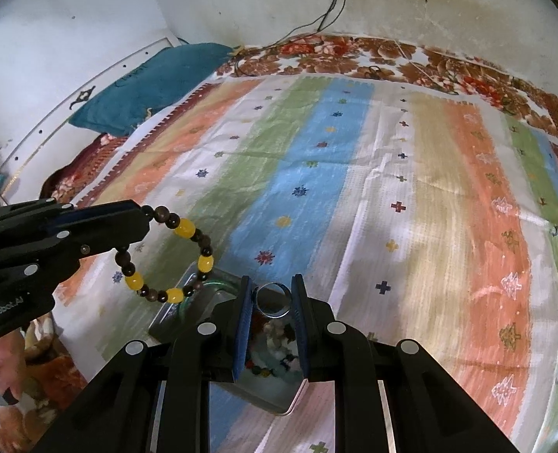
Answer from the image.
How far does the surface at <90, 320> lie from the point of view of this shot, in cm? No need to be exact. Looks like 25 centimetres.
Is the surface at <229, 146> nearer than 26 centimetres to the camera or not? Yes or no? No
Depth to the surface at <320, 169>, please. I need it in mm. The camera is 360 millimetres from the surface at <320, 169>.
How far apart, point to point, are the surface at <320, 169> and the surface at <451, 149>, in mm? About 258 millimetres, straight-line.
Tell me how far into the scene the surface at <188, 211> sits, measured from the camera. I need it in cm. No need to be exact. About 35 centimetres.
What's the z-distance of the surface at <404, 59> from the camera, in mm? Roughly 574 millimetres from the viewpoint.
